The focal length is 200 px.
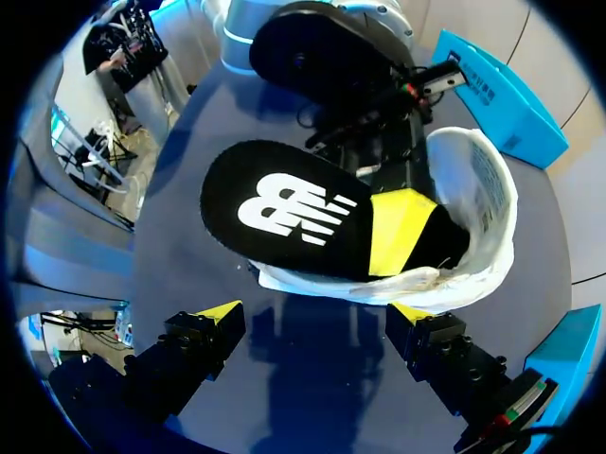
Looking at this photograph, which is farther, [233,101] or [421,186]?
[233,101]

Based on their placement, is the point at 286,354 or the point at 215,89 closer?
the point at 286,354

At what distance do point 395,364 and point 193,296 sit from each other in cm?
23.9

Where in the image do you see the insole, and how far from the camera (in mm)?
(283, 213), 78 mm

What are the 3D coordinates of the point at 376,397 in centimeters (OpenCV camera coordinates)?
(6.6, 18.2, 15.6)

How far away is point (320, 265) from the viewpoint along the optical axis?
8.8cm

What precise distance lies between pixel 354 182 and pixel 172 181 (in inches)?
11.28

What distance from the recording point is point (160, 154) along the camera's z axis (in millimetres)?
260

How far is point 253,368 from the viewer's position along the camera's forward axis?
17.0cm

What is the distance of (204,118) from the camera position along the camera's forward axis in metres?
0.280

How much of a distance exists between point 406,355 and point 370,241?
0.062 meters

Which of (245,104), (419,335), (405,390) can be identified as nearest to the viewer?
(419,335)

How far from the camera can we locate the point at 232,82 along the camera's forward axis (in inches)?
12.41

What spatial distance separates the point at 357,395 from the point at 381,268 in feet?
0.573

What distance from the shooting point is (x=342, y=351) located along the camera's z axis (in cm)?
17.5

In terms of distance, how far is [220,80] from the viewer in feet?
1.064

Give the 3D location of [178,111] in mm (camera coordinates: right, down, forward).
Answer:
(-1041, -920, 1026)

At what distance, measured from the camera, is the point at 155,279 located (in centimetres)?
19.7
